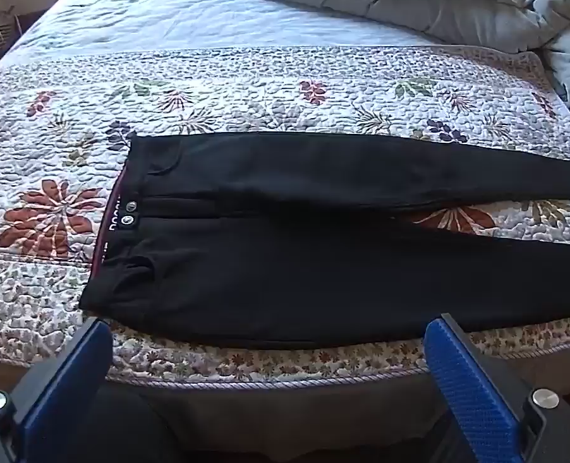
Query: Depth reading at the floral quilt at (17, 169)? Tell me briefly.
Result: About 580 mm from the camera.
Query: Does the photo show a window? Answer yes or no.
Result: no
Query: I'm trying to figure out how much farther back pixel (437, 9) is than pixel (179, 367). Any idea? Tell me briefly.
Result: Pixel (437, 9) is 488 mm farther back.
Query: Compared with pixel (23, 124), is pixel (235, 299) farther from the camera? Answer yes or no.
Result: no
